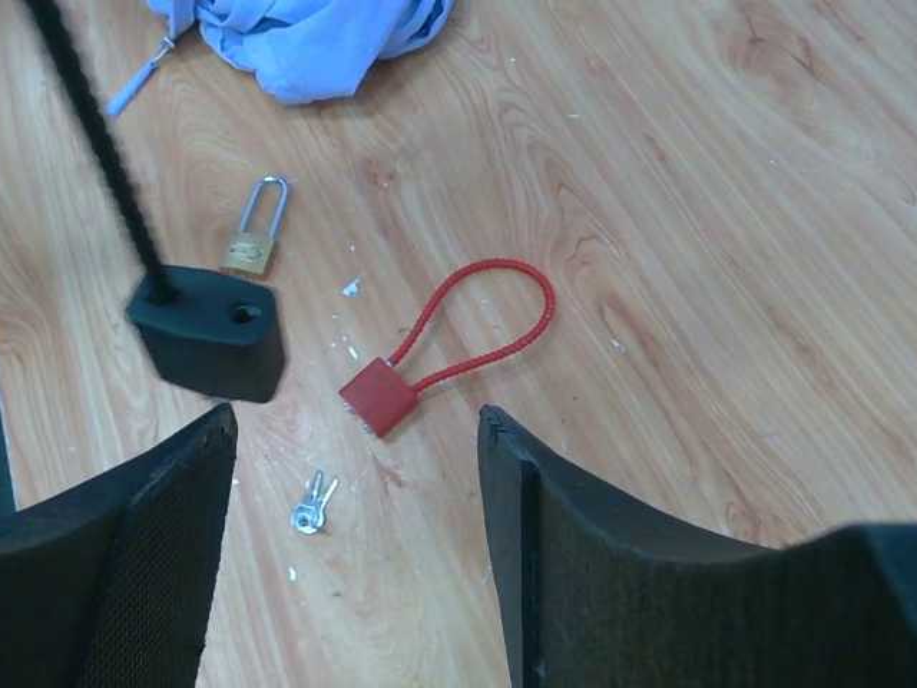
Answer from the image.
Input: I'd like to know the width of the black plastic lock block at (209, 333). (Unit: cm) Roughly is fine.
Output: 4 centimeters
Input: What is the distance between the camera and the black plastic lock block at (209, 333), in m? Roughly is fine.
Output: 0.13 meters
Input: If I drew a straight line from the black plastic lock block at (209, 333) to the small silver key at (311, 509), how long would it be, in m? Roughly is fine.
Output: 0.22 meters
